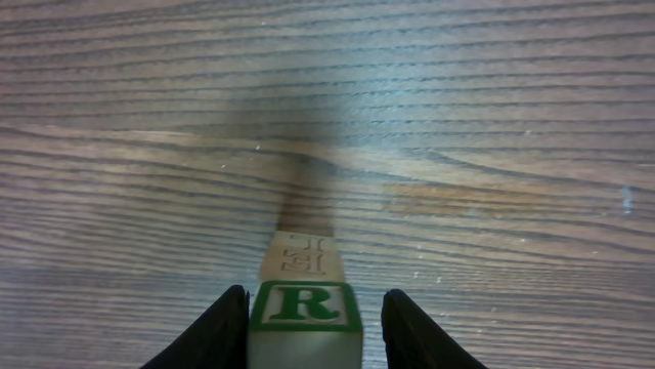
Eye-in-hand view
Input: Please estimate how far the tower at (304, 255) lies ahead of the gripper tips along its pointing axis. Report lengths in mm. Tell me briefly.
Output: The tower at (304, 255): 40 millimeters.
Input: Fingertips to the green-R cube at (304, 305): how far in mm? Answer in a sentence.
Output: I estimate 6 millimeters.
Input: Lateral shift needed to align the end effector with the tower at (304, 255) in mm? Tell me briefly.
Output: Roughly 8 millimeters left.
